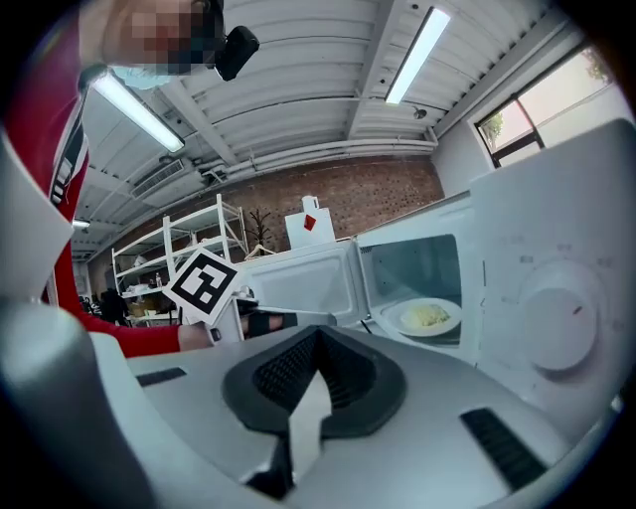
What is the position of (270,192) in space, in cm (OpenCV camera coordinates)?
(-68.8, -83.0, 208.7)

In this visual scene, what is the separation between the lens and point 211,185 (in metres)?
1.93

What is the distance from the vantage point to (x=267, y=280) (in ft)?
1.18

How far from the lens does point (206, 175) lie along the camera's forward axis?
1.75m

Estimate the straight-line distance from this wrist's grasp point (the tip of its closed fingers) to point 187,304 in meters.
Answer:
0.11

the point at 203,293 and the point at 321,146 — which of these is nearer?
the point at 203,293

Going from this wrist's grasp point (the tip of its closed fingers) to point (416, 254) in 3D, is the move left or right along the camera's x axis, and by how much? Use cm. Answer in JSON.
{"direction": "right", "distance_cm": 27.3}

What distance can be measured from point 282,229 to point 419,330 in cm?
200.9

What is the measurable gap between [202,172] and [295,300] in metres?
2.37

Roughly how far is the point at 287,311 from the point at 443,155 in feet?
10.79

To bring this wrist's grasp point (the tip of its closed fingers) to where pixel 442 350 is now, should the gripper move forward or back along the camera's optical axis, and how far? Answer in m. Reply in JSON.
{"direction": "forward", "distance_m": 0.056}

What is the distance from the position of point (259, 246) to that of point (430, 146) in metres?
3.12

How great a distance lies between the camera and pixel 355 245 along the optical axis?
1.091 ft

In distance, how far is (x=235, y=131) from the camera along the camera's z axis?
1.45 metres

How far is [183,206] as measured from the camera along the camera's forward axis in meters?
2.02

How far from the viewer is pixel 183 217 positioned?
201.5 cm

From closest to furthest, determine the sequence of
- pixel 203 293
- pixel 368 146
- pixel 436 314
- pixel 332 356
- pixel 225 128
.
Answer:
pixel 332 356
pixel 203 293
pixel 436 314
pixel 225 128
pixel 368 146

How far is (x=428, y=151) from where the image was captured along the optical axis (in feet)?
6.84

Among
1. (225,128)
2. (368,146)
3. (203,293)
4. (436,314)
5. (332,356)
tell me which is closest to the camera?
(332,356)

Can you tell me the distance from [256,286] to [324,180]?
2.10 metres

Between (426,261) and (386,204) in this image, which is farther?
(386,204)

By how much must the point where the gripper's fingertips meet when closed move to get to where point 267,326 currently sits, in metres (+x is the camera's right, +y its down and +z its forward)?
(-0.047, 0.031, 0.041)

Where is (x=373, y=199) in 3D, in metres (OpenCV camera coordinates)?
(0.839, -0.746, 2.136)

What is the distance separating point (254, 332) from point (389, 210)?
2405mm

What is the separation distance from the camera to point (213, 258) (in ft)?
0.48

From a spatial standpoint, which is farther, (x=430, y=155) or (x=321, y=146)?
(x=430, y=155)

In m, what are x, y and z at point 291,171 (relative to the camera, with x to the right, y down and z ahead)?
(-0.391, -1.167, 2.112)
